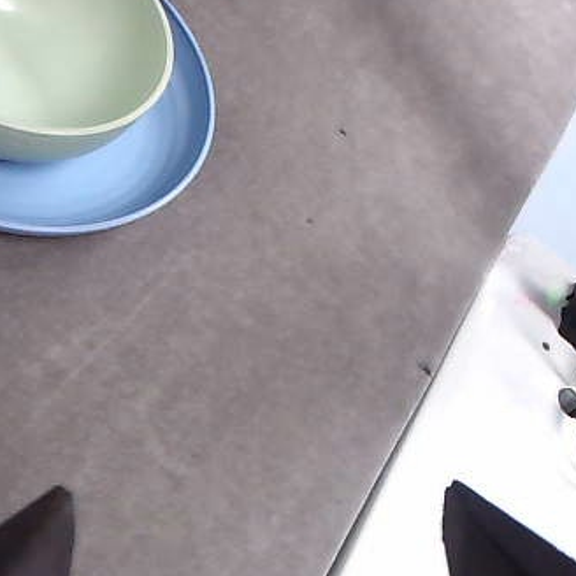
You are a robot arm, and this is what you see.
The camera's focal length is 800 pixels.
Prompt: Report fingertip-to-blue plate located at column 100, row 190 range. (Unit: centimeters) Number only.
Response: 30

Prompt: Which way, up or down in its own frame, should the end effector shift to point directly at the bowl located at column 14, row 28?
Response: up

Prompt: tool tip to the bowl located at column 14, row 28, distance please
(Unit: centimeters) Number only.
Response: 37

